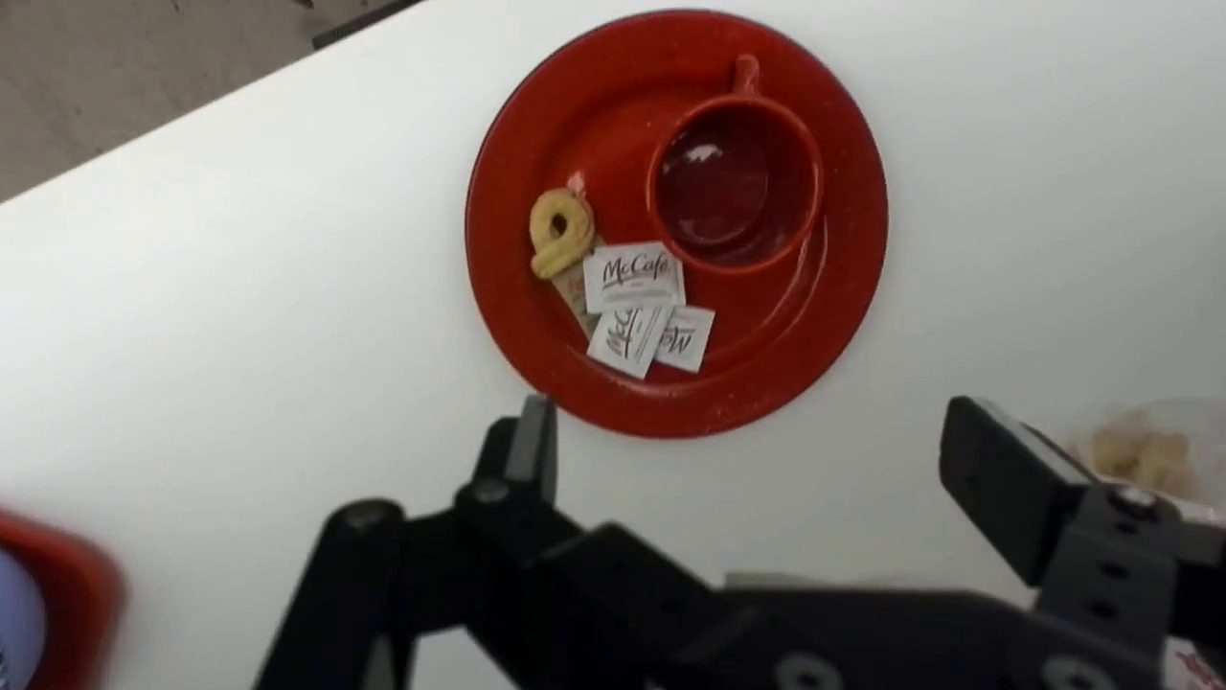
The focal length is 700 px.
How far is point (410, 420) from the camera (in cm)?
49.3
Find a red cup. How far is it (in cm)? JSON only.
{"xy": [733, 188], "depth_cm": 44.2}
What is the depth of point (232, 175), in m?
0.45
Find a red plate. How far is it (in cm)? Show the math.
Position in the image: (824, 317)
Endpoints: (466, 217), (887, 231)
Apparent size = √((887 − 466)² + (231 − 217)²) = 421 px
Actual size ≈ 26.6 cm
Depth = focal length × actual size ÷ apparent size = 700 × 26.6 ÷ 421 = 44.2 cm
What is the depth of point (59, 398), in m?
0.48
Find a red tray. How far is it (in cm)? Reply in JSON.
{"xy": [82, 573], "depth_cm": 51.3}
